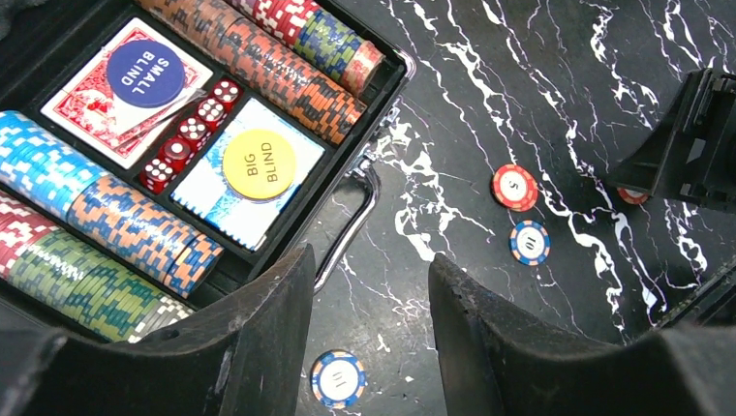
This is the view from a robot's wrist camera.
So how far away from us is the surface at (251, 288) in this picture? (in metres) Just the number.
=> 0.105
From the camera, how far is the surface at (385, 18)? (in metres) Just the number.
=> 0.372
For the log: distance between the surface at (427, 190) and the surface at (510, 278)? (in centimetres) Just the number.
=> 10.6
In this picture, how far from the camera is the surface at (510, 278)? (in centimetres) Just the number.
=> 36.1
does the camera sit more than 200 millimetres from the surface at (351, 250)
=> yes
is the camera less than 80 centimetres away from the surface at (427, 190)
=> yes
